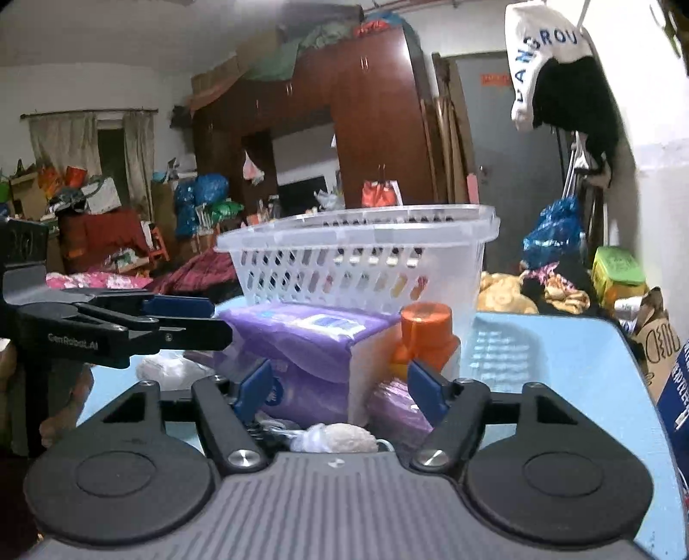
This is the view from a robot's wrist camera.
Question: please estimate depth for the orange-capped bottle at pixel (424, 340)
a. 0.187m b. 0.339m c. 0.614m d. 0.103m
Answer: a

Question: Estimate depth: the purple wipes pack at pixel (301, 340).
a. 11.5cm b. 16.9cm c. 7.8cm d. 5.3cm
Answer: b

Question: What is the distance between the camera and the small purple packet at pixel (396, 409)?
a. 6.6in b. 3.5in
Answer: a

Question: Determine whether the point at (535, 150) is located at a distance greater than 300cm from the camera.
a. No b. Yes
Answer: a

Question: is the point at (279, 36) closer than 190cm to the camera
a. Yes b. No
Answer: b

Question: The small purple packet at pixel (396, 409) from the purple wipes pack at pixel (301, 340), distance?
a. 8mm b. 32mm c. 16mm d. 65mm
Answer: d

